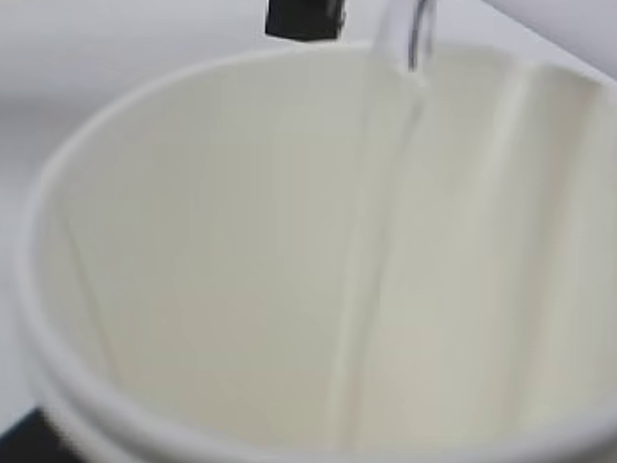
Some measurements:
Operator: Estimate the distance from the camera to pixel 68,91. [m] Tell me briefly.
Robot: Along the camera's viewing axis, pixel 68,91 is 0.397 m out.
Operator: Work out how far pixel 73,62 is from the camera's viewpoint. [m] Tell me briefly.
Robot: In camera coordinates, pixel 73,62 has a depth of 0.422 m.
Operator: i need the depth for pixel 89,101
[m] Tell me briefly.
Robot: The depth at pixel 89,101 is 0.391 m.
Operator: What's the depth of pixel 479,7 in this frame, in m? Tell me briefly.
Robot: Pixel 479,7 has a depth from the camera of 0.528 m.
Operator: Say which is more distant from the camera: pixel 62,69 or pixel 258,11. Use a full sentence.
Robot: Seen from the camera, of pixel 62,69 and pixel 258,11 the further one is pixel 258,11.
